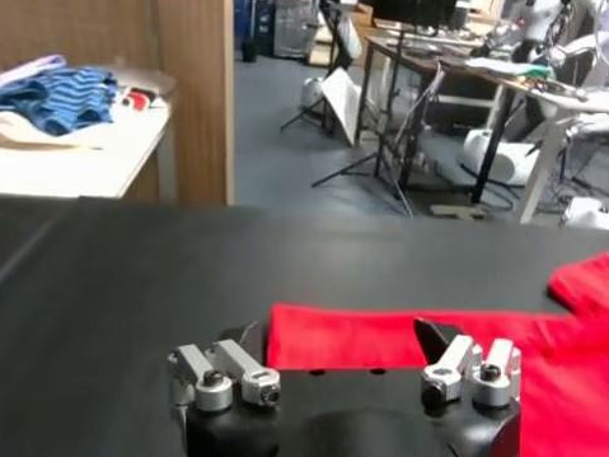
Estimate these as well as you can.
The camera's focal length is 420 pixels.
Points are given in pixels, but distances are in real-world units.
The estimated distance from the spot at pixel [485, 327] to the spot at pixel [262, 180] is two hundred seventeen centimetres.
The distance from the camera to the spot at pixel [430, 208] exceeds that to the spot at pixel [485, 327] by one hundred ninety-four centimetres.
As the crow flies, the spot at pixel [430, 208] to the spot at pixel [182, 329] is two hundred fourteen centimetres.
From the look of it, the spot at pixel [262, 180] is two hundred forty-seven centimetres from the camera.
